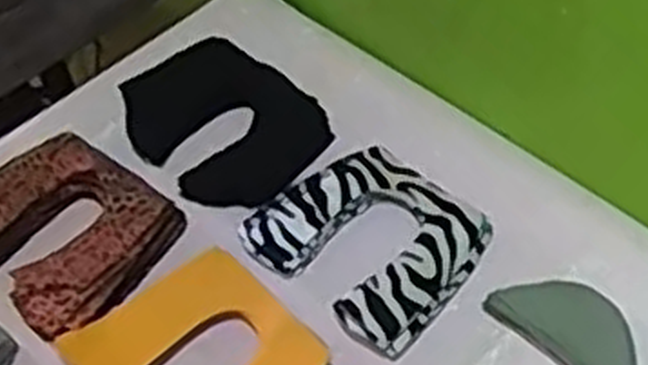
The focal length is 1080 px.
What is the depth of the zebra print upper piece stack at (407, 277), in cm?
76.8
